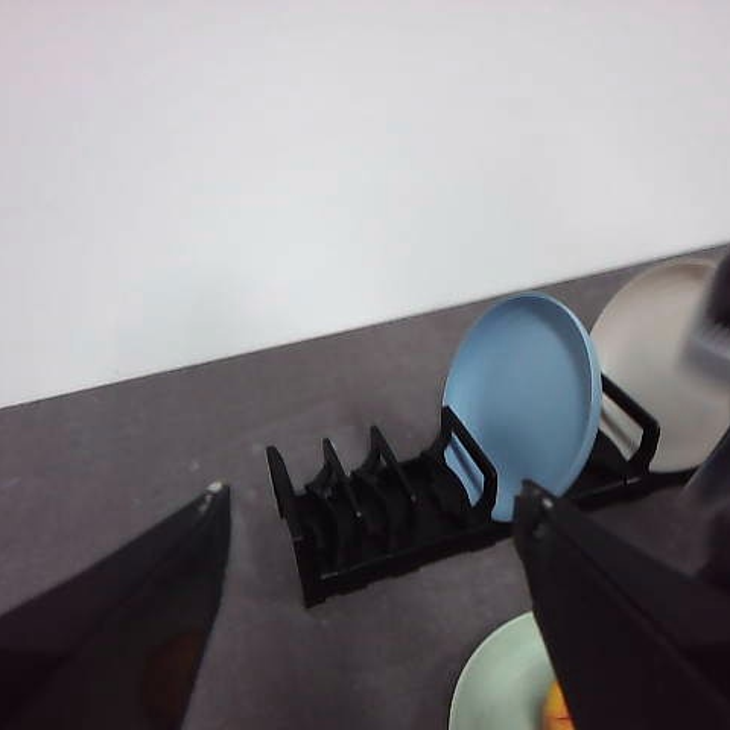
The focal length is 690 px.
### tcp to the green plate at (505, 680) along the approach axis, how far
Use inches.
10.6 in

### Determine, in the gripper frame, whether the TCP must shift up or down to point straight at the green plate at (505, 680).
Down

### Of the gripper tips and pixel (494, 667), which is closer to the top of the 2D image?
The gripper tips

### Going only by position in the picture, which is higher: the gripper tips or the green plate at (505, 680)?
The gripper tips

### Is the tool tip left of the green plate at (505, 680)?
Yes

